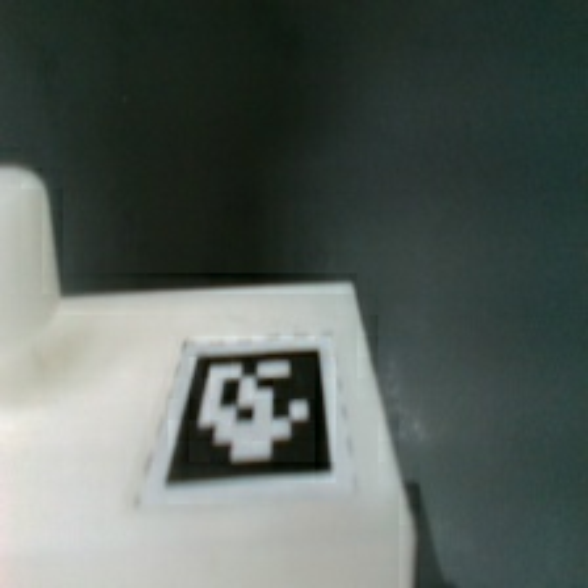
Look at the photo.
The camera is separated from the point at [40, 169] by 121 mm.
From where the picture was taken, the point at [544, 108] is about 121 mm away.
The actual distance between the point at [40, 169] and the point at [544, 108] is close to 147 mm.
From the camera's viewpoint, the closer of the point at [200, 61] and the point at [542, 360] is the point at [200, 61].
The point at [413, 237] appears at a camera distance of 128 mm.
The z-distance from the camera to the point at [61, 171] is 121 mm.
